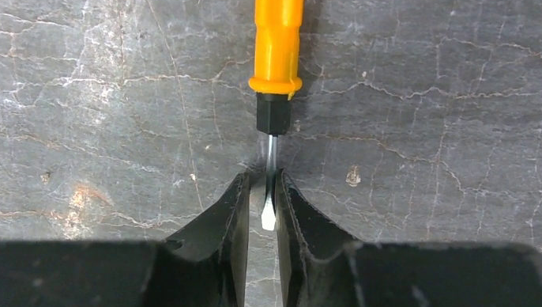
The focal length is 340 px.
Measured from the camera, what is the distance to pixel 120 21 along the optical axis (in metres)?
0.13

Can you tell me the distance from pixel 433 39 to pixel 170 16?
9.8 centimetres

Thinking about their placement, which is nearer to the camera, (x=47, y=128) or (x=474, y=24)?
(x=474, y=24)

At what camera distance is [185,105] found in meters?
0.14

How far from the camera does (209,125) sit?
0.473 ft

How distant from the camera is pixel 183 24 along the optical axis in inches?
5.01

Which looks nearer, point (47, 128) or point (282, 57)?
point (282, 57)

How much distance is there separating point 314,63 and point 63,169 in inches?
4.91

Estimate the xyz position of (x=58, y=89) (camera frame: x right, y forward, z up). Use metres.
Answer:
(-0.090, 0.141, 0.027)

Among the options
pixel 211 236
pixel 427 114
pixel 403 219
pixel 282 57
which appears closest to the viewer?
pixel 211 236

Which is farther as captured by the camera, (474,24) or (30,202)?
(30,202)

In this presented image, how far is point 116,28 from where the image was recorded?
0.13m

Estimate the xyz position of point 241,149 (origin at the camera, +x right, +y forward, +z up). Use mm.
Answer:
(-13, 149, 2)

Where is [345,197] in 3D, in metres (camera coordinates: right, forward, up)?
(0.034, 0.155, -0.020)

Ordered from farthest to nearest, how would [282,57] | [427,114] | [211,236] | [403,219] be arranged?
[403,219] → [427,114] → [282,57] → [211,236]

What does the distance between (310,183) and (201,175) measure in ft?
0.16

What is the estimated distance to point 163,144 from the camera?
15.0 centimetres

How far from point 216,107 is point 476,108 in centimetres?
10.4

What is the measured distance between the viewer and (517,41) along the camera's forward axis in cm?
12.3

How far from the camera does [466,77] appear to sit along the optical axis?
5.10 inches

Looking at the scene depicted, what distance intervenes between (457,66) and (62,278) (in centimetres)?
13.9

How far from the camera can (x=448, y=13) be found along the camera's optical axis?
0.12 meters

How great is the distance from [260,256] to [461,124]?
0.11m
